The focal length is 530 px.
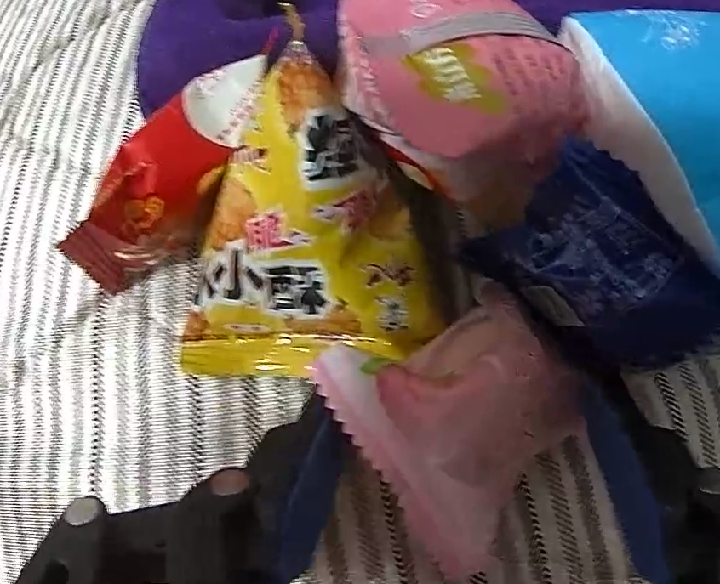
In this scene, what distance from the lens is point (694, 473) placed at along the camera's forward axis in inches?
2.75

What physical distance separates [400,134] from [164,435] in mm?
99

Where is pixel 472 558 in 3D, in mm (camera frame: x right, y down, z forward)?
(21, 56, 98)

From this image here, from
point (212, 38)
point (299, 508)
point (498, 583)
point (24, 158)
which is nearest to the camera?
point (299, 508)

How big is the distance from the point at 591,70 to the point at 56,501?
0.182 meters

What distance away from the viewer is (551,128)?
0.091 m

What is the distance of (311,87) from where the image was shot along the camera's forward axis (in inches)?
3.88

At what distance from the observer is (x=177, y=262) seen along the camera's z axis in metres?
0.149

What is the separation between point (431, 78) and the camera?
87 millimetres

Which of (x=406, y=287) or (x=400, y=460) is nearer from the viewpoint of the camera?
(x=400, y=460)

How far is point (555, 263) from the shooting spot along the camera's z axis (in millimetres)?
91

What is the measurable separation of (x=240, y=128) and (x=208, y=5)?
0.055 m

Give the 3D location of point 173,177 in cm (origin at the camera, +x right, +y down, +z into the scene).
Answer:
(-4.3, -2.5, 11.2)

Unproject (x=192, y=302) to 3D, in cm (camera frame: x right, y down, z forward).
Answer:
(-4.4, 0.3, 13.1)

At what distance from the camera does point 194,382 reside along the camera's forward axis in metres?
0.135

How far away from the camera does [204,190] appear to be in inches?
4.62

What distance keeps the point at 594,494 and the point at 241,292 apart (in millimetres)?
100

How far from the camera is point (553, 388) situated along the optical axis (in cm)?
10.5

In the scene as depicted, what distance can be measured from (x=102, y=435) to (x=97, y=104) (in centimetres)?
12.2

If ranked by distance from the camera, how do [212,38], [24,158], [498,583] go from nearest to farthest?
[498,583]
[212,38]
[24,158]

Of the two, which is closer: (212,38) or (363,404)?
(363,404)

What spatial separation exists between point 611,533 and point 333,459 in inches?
2.94
